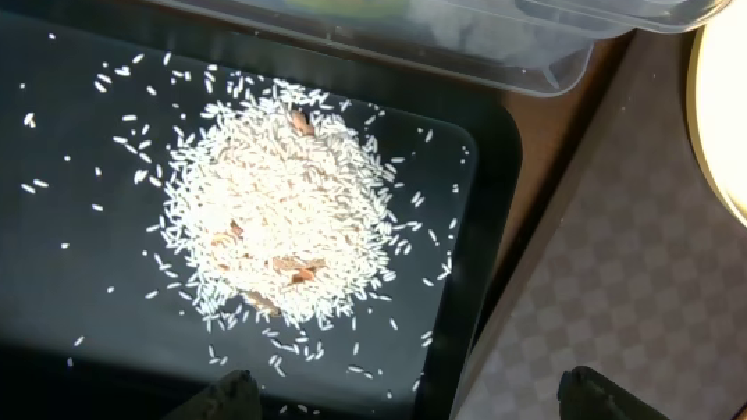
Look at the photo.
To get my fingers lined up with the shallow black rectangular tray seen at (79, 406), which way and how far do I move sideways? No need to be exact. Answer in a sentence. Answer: To line the gripper up with the shallow black rectangular tray seen at (79, 406), it needs to move 16 cm to the left.
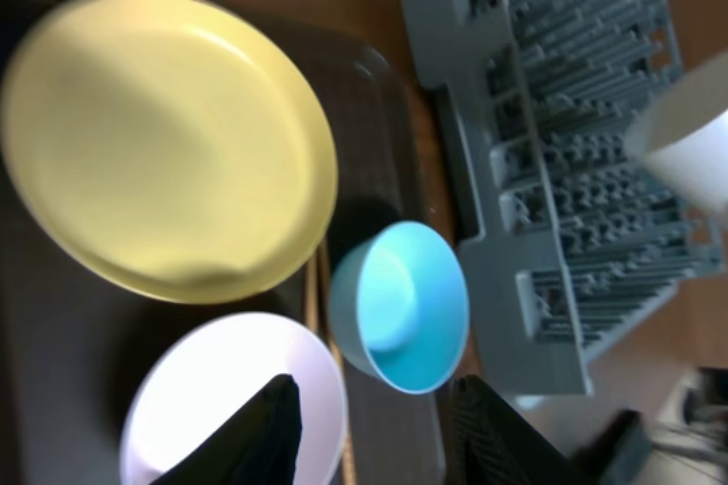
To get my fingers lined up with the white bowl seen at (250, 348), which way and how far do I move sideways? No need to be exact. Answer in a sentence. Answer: To line the gripper up with the white bowl seen at (250, 348), it needs to move 8 cm to the left.
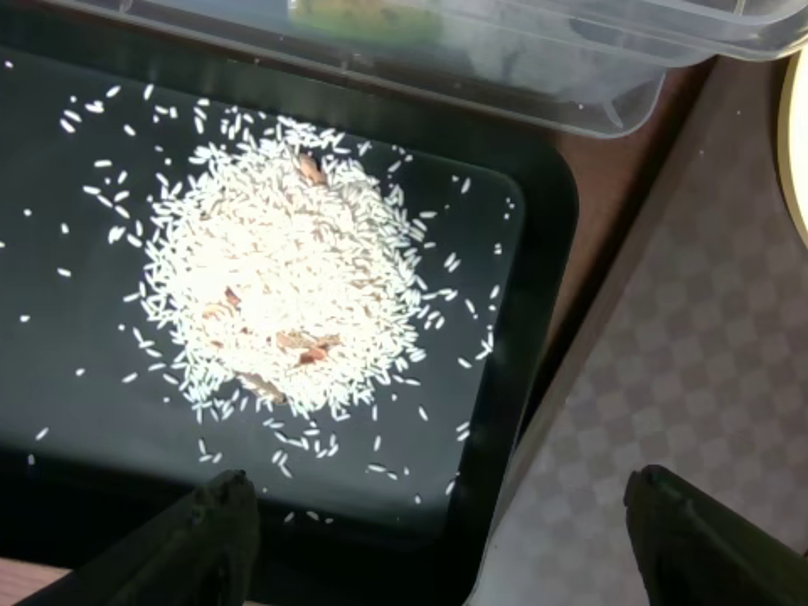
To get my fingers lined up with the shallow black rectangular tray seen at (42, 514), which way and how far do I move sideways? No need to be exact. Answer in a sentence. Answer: To line the gripper up with the shallow black rectangular tray seen at (42, 514), it needs to move 16 cm to the left.
